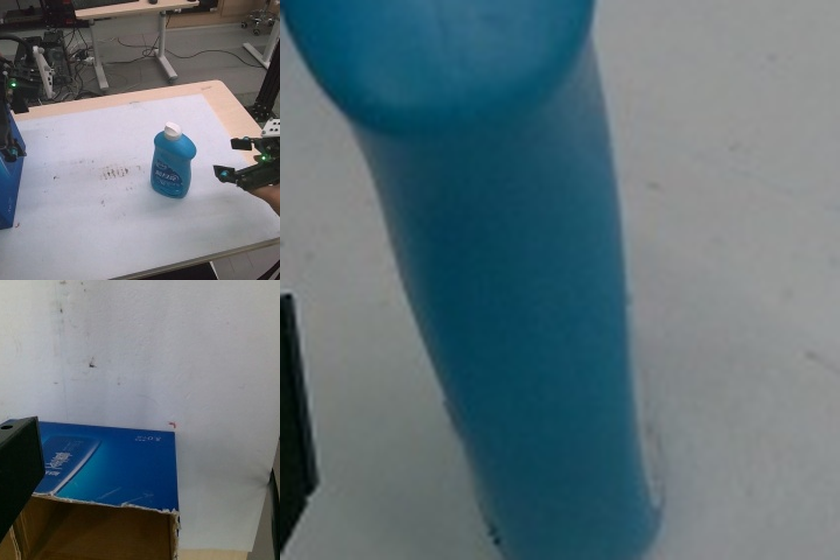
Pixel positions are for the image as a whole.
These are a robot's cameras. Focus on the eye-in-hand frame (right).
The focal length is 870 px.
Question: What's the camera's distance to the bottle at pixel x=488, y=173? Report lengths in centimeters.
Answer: 13.1 cm.

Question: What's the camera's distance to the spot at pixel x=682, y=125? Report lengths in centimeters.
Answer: 35.9 cm.

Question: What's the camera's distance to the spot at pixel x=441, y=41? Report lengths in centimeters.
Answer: 11.9 cm.

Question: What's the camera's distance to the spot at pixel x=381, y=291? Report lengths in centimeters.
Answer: 31.3 cm.

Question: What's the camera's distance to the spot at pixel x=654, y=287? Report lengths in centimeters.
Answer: 29.3 cm.

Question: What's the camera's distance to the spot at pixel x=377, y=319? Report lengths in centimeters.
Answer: 30.3 cm.

